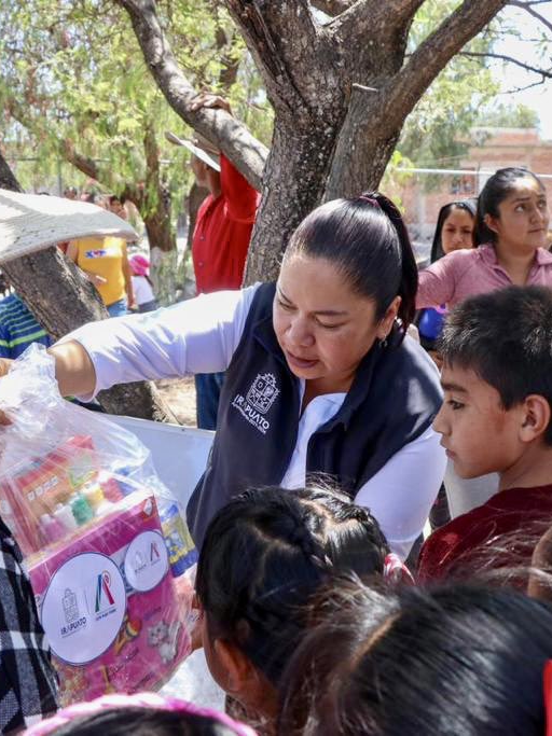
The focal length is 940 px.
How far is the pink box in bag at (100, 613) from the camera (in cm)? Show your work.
Opposite edges: (109, 513), (154, 691)
Actual size ≈ 33.4 cm
Size in pixels = √((154 - 109)² + (691 - 513)²) = 184 px
Depth = focal length · actual size / size in pixels = 940 · 33.4 / 184 = 170.6 cm
